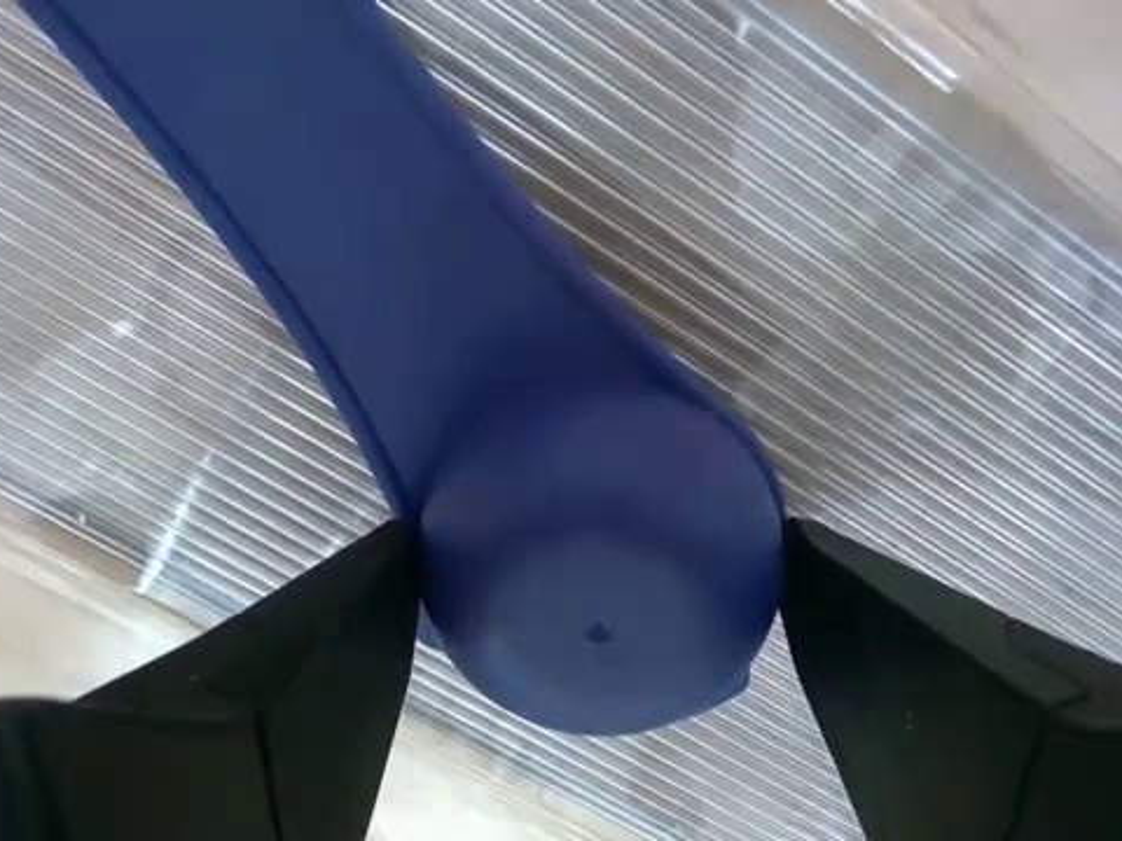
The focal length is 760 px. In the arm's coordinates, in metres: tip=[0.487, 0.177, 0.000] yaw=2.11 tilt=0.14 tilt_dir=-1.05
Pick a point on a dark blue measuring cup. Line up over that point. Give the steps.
Dark blue measuring cup: pixel (585, 585)
Where the gripper would land: (609, 553)
Offset right in the picture ≈ -0.002 m
Offset up in the picture ≈ 0.004 m
Picture right, in the arm's axes = (cos(yaw), sin(yaw)) = (cos(2.11), sin(2.11)) = (-0.513, 0.858)
Picture up, in the arm's axes = (-sin(yaw), cos(yaw)) = (-0.858, -0.513)
Move = offset right · picture right + offset up · picture up = -0.002 · (-0.513, 0.858) + 0.004 · (-0.858, -0.513) = (-0.002, -0.004) m
New position = tip + move = (0.487, 0.177) + (-0.002, -0.004) = (0.485, 0.173) m
Distance to move = √((-0.002)² + (-0.004)²) = 0.004 m
Already lined up (within 0.02 m)? 0.004 < 0.02, so yes
